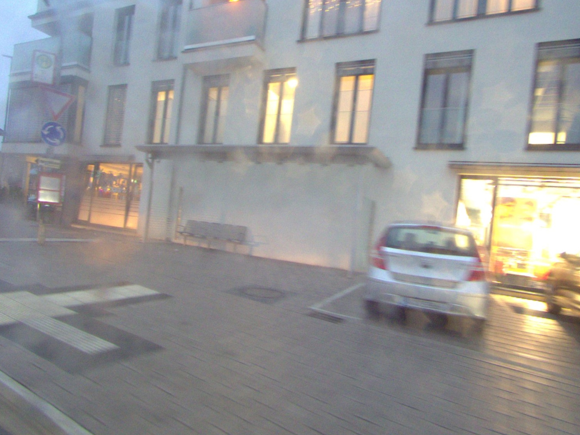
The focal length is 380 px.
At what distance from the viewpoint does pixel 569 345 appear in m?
5.19

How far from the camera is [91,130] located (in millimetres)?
16046

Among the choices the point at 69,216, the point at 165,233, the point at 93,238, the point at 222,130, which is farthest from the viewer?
the point at 69,216

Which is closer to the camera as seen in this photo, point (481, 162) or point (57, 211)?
point (481, 162)

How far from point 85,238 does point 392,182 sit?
9.24 m

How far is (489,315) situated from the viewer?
4.87 m

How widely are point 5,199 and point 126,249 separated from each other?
36.3ft

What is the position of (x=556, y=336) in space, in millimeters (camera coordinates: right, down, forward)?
(3902, 1676, 5606)

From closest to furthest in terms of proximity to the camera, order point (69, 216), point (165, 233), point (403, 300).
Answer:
point (403, 300) < point (165, 233) < point (69, 216)

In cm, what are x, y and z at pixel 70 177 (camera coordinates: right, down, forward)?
(-953, -167, 1651)

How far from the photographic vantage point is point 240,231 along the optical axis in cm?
1244

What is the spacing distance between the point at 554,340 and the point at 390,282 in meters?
2.40

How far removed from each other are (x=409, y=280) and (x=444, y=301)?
52 centimetres

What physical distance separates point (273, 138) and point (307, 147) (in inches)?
124

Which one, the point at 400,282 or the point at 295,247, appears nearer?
the point at 400,282

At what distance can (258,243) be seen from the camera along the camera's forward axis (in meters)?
12.1

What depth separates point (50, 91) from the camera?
917 cm

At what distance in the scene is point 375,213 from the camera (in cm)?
1051

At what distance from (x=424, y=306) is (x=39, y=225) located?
50.9 ft

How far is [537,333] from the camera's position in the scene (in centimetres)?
561

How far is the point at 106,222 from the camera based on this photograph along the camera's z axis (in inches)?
614

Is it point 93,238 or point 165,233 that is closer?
point 93,238

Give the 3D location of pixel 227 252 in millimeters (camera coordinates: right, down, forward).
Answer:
(-2079, 1099, 12491)
